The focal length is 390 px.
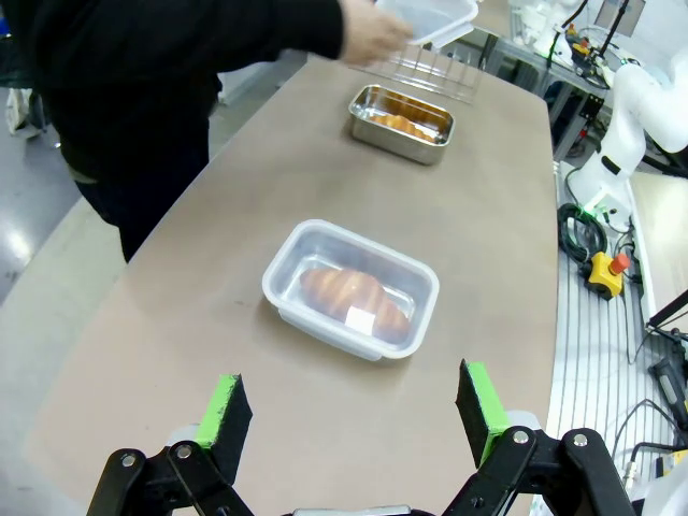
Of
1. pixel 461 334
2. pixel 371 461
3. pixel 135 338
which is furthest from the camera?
pixel 461 334

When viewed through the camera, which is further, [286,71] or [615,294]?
[286,71]

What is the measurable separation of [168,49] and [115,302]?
1.034 feet

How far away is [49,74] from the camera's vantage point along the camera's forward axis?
300mm

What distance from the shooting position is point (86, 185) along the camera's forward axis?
0.56 meters

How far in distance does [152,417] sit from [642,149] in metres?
1.08

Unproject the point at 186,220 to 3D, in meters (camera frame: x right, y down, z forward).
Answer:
(-0.228, -0.062, 0.532)

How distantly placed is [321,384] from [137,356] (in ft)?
0.74

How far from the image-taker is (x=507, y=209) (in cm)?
64.7

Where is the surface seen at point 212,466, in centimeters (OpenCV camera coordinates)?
(-3.5, 5.4, 9.0)

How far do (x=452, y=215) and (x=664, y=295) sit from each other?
60.1cm

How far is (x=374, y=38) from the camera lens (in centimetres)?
43.4

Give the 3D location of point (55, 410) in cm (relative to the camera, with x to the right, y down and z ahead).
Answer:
(-34.7, 17.5, 35.3)

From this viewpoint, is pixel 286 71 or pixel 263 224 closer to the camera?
pixel 263 224

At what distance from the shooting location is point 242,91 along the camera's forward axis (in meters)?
2.20

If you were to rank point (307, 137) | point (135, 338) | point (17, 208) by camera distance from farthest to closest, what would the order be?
point (17, 208) > point (307, 137) > point (135, 338)

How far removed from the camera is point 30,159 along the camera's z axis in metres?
1.70

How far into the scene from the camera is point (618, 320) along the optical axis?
725 millimetres

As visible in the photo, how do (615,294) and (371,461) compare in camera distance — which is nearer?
(371,461)

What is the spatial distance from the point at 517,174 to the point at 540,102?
386 mm

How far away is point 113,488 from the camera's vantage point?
76 mm

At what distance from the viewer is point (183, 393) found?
400 millimetres

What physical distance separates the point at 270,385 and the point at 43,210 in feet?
6.10
